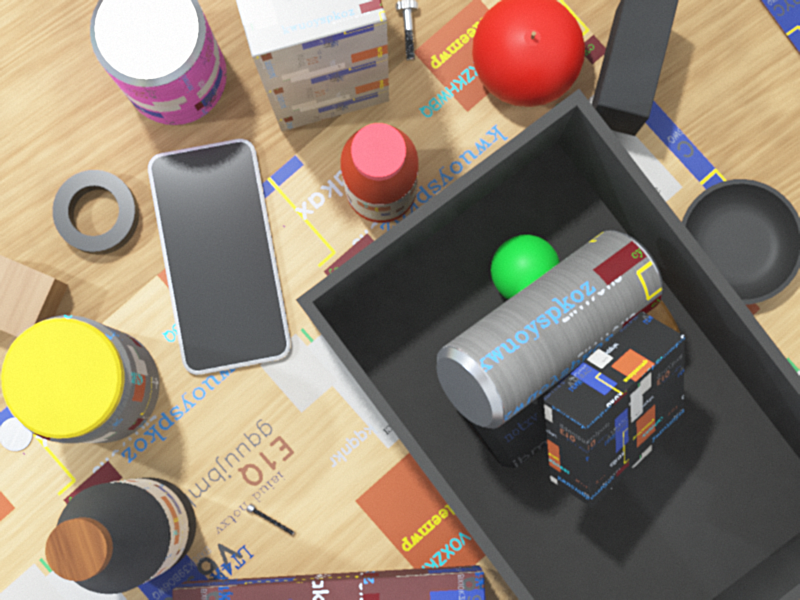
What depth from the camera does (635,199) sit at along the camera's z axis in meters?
0.954

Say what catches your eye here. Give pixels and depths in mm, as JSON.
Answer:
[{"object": "coin", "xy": [14, 435], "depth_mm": 1029}, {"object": "jar", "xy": [79, 381], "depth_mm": 901}]

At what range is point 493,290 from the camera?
40.79 inches

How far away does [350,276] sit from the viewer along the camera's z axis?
934 millimetres

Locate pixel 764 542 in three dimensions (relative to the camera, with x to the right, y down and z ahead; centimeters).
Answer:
(22.7, 15.1, 102.3)

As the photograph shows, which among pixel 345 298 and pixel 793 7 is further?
pixel 793 7

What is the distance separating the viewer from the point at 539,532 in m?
1.023

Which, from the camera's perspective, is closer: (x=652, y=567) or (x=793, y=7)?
(x=652, y=567)

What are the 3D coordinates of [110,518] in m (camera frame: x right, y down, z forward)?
(-0.149, 0.112, 0.844)

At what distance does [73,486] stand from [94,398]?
14.8cm

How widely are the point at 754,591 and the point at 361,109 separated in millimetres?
384

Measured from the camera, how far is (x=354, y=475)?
1.029 m

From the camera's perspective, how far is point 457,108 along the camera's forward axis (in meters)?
1.049

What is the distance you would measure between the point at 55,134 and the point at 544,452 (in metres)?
0.371

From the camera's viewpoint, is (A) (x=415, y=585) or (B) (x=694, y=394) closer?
(A) (x=415, y=585)

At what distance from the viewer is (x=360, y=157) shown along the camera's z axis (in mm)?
908

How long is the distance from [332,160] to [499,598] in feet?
0.970

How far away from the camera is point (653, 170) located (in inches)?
41.17
